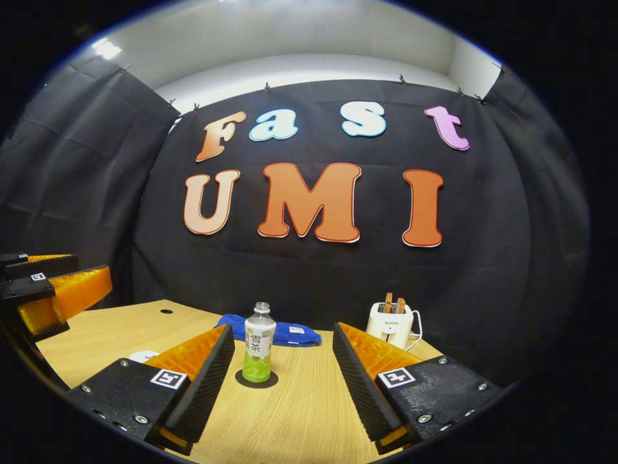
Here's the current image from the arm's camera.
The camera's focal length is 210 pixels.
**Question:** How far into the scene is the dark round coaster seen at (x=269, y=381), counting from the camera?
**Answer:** 12.7 in, roughly.

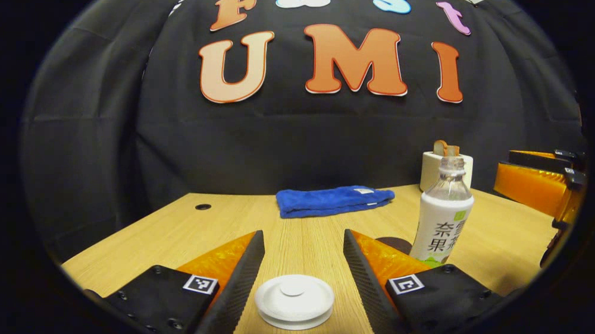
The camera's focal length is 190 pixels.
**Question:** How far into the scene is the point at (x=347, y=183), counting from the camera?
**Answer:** 27.3 in, roughly.

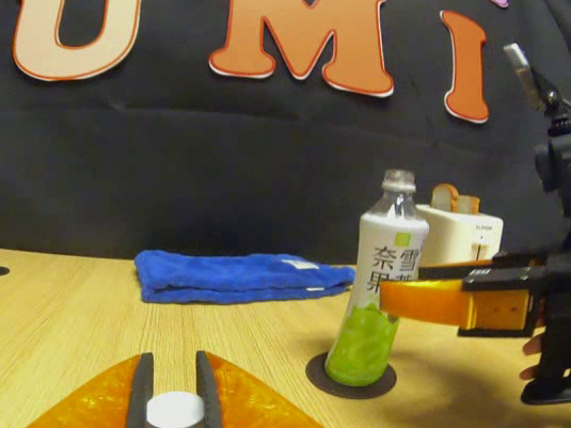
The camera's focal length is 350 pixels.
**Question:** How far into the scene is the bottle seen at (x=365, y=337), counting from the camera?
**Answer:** 12.1 in, roughly.

